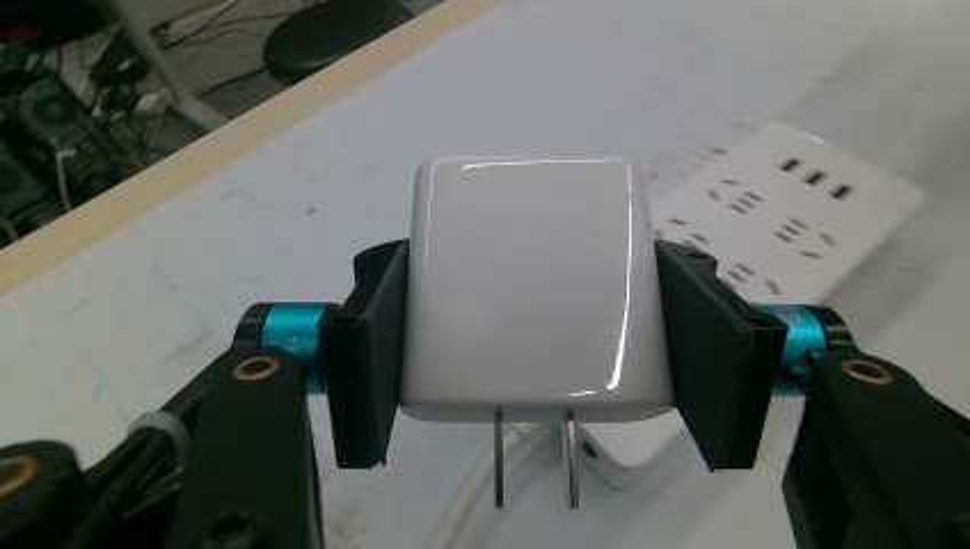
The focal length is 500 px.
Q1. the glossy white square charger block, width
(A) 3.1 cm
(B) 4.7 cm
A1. B

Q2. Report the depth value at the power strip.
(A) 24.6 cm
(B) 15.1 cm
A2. A

